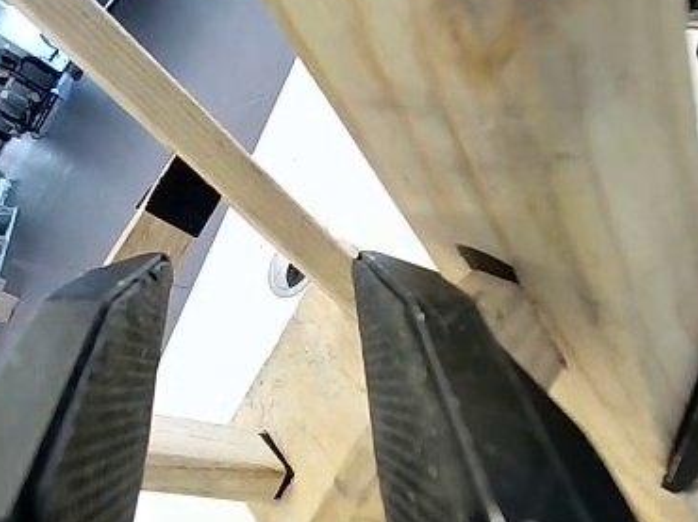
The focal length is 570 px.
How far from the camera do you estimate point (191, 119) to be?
143 millimetres

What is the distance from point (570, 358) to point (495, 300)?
19 millimetres

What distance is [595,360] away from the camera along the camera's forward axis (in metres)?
0.10

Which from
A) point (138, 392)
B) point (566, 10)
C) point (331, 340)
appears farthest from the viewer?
point (331, 340)

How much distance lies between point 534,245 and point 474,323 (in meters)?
0.02

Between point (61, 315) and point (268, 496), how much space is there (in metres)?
0.22

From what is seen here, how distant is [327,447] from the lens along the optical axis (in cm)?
25.8

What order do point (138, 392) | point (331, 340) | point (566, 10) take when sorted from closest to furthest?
point (566, 10), point (138, 392), point (331, 340)

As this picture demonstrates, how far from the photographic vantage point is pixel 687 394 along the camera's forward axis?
0.10 metres

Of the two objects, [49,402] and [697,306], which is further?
[697,306]

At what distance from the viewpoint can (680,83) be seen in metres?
0.07

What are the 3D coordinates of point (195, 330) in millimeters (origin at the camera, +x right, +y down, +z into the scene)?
(-107, 48, 385)

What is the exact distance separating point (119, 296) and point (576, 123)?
0.06m

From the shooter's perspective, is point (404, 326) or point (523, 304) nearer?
point (404, 326)

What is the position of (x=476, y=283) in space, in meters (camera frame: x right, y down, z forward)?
(0.021, 0.004, 0.099)

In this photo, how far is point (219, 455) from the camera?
0.808ft

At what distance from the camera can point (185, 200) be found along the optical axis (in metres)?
0.17

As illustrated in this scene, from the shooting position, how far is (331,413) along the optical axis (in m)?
0.27

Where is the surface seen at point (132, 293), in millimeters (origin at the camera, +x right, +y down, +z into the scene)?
(-30, 5, 76)

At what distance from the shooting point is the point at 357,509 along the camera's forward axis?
0.09m

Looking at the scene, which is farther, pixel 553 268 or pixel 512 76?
pixel 553 268

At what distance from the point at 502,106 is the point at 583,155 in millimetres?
11
